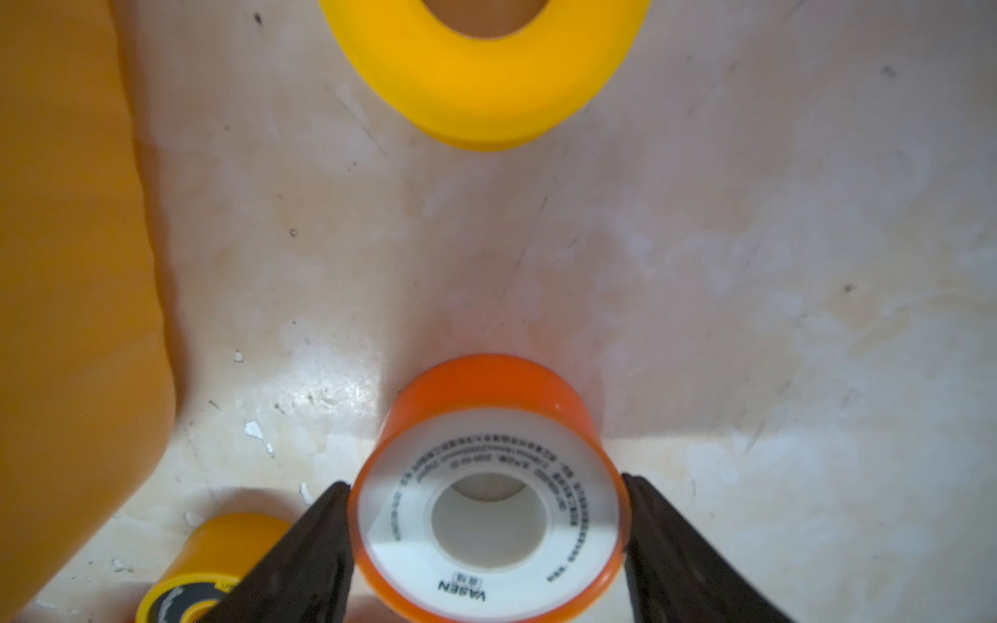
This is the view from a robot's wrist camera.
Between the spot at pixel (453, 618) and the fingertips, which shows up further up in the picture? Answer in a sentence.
The fingertips are further up in the picture.
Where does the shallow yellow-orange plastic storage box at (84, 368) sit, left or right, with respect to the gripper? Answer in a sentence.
For the shallow yellow-orange plastic storage box, it's left.
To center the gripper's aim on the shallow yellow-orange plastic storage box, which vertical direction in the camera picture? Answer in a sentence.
Nudge it up.
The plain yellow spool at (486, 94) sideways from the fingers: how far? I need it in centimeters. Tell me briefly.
Close to 0.1 cm left.
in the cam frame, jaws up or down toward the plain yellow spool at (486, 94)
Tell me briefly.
Up, in the image.
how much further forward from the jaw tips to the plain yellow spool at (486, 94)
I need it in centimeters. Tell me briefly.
0.9 cm more.
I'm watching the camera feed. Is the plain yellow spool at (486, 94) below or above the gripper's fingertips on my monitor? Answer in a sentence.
In the image, the plain yellow spool at (486, 94) is above the gripper's fingertips.
